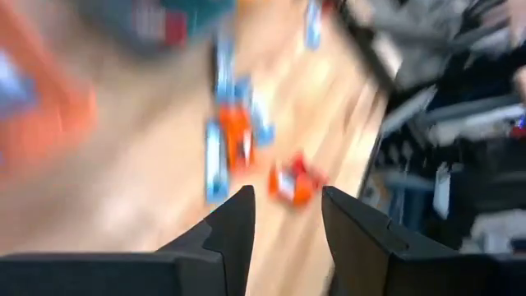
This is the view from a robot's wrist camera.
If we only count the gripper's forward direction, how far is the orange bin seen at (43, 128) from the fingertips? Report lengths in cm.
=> 13.4
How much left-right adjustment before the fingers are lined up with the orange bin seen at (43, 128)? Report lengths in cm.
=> left 21.3
